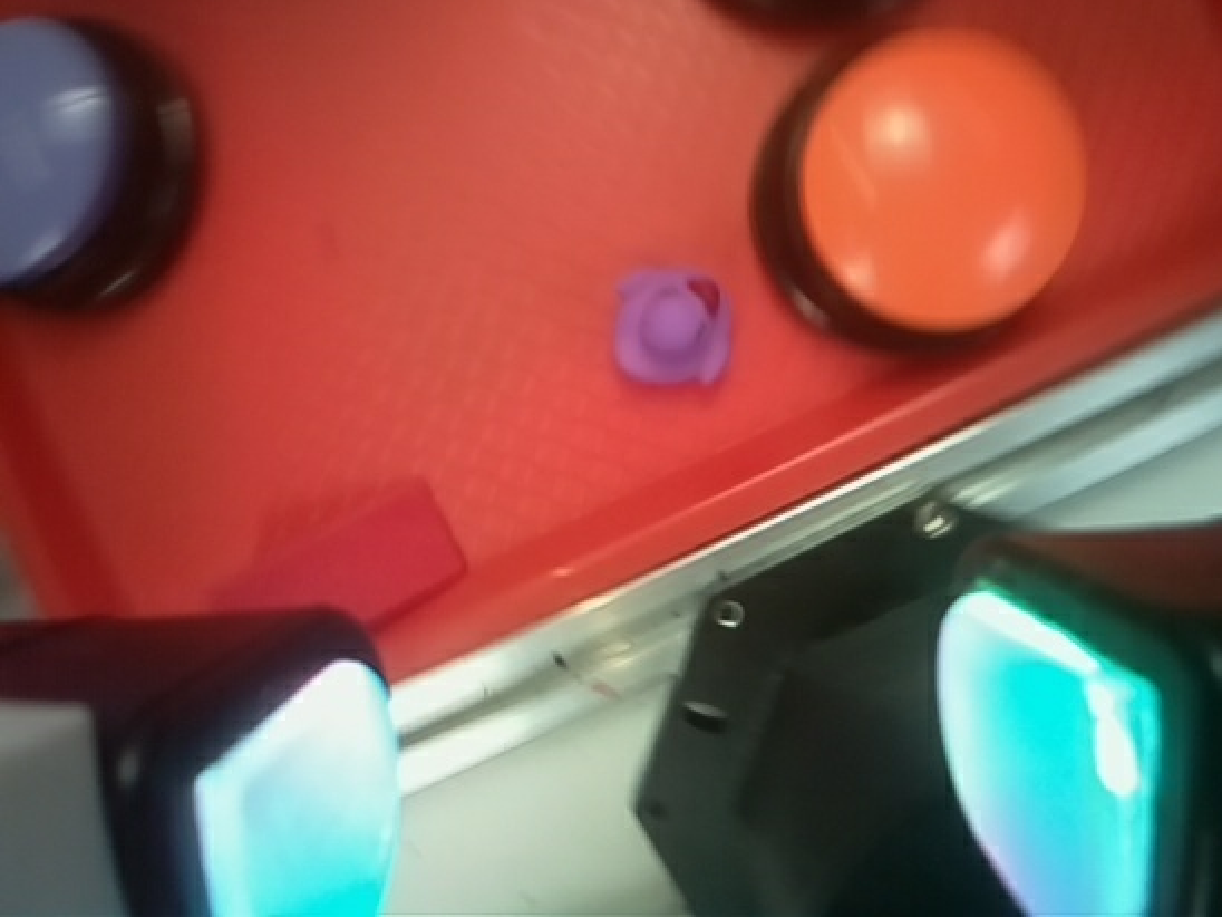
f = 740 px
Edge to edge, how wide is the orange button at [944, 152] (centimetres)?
7.2 centimetres
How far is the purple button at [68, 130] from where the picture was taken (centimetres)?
That's 18.0 centimetres.
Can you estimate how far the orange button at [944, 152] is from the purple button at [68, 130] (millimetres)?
Somewhere around 226 millimetres.
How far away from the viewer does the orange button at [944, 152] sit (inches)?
Roughly 6.9 inches from the viewpoint.
